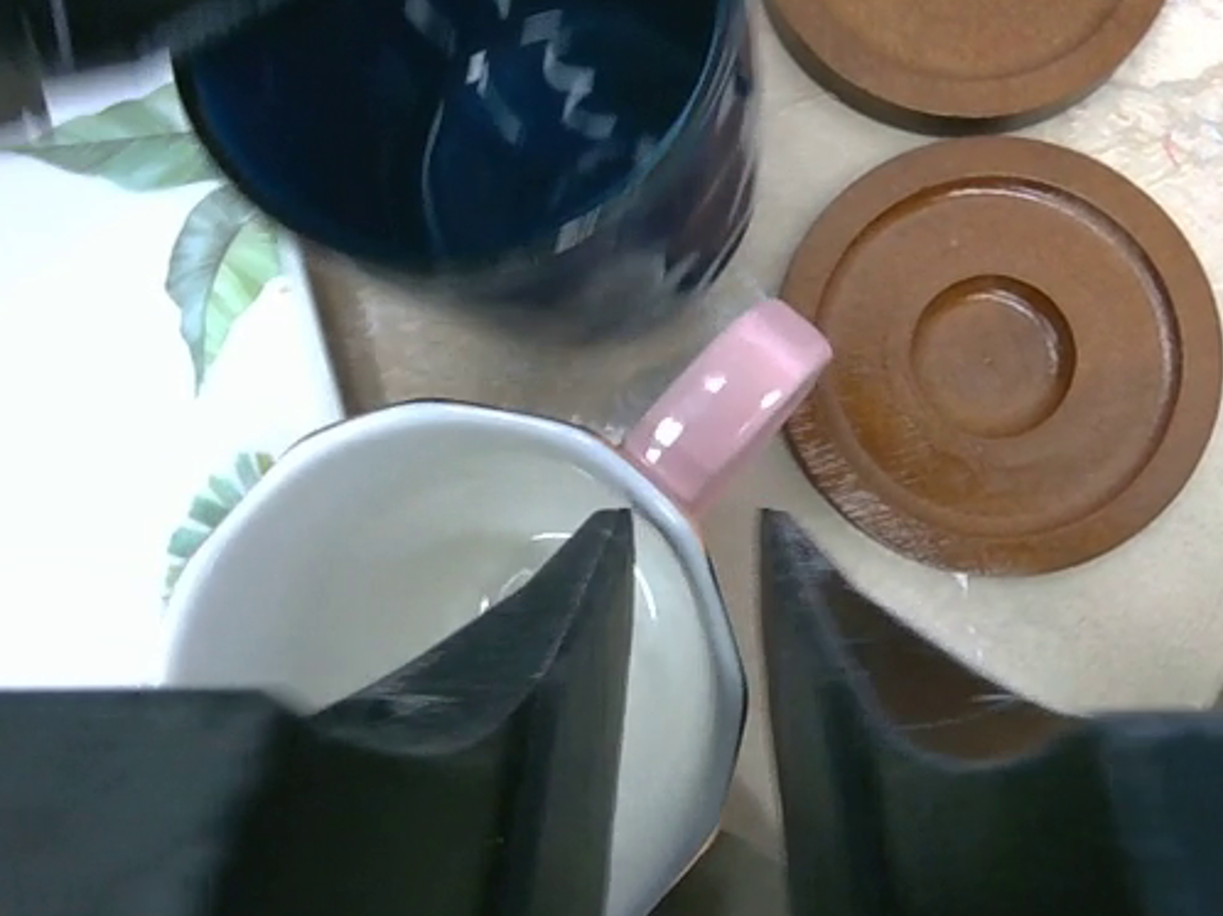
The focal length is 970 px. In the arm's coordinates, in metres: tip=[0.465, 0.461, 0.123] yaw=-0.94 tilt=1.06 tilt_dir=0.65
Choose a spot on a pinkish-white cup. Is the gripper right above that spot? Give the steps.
Pinkish-white cup: pixel (411, 516)
Where the gripper would land: (690, 531)
Offset right in the picture ≈ -0.044 m
Offset up in the picture ≈ 0.002 m
Picture right, in the arm's axes = (cos(yaw), sin(yaw)) = (cos(-0.94), sin(-0.94)) = (0.590, -0.808)
Picture up, in the arm's axes = (-sin(yaw), cos(yaw)) = (0.808, 0.590)
Move = offset right × picture right + offset up × picture up = -0.044 × (0.590, -0.808) + 0.002 × (0.808, 0.590) = (-0.024, 0.037) m
New position = tip + move = (0.465, 0.461) + (-0.024, 0.037) = (0.441, 0.498) m
Length of the move = √((-0.024)² + 0.037²) = 0.044 m
Lined up (within 0.02 m)? 0.044 ≥ 0.02, so no
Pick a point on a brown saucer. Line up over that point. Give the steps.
Brown saucer: pixel (1015, 401)
Where the gripper would land: (690, 531)
Offset right in the picture ≈ 0.076 m
Offset up in the picture ≈ 0.038 m
Picture right, in the arm's axes = (cos(yaw), sin(yaw)) = (cos(-0.94), sin(-0.94)) = (0.590, -0.808)
Picture up, in the arm's axes = (-sin(yaw), cos(yaw)) = (0.808, 0.590)
Move = offset right × picture right + offset up × picture up = 0.076 × (0.590, -0.808) + 0.038 × (0.808, 0.590) = (0.076, -0.039) m
New position = tip + move = (0.465, 0.461) + (0.076, -0.039) = (0.541, 0.422) m
Length of the move = √(0.076² + (-0.039)²) = 0.085 m
Lined up before moving (within 0.02 m)? 0.085 ≥ 0.02, so no
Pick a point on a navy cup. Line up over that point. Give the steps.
Navy cup: pixel (509, 124)
Where the gripper would land: (690, 531)
Offset right in the picture ≈ -0.041 m
Offset up in the picture ≈ 0.091 m
Picture right, in the arm's axes = (cos(yaw), sin(yaw)) = (cos(-0.94), sin(-0.94)) = (0.590, -0.808)
Picture up, in the arm's axes = (-sin(yaw), cos(yaw)) = (0.808, 0.590)
Move = offset right × picture right + offset up × picture up = -0.041 × (0.590, -0.808) + 0.091 × (0.808, 0.590) = (0.049, 0.087) m
New position = tip + move = (0.465, 0.461) + (0.049, 0.087) = (0.514, 0.548) m
Length of the move = √(0.049² + 0.087²) = 0.100 m
Lined up before moving (within 0.02 m)? 0.100 ≥ 0.02, so no
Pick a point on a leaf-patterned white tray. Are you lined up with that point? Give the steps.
Leaf-patterned white tray: pixel (109, 352)
Where the gripper would land: (690, 531)
Offset right in the picture ≈ -0.156 m
Offset up in the picture ≈ 0.052 m
Picture right, in the arm's axes = (cos(yaw), sin(yaw)) = (cos(-0.94), sin(-0.94)) = (0.590, -0.808)
Picture up, in the arm's axes = (-sin(yaw), cos(yaw)) = (0.808, 0.590)
Move = offset right × picture right + offset up × picture up = -0.156 × (0.590, -0.808) + 0.052 × (0.808, 0.590) = (-0.050, 0.157) m
New position = tip + move = (0.465, 0.461) + (-0.050, 0.157) = (0.415, 0.618) m
Length of the move = √((-0.050)² + 0.157²) = 0.165 m
Lined up (within 0.02 m)? 0.165 ≥ 0.02, so no
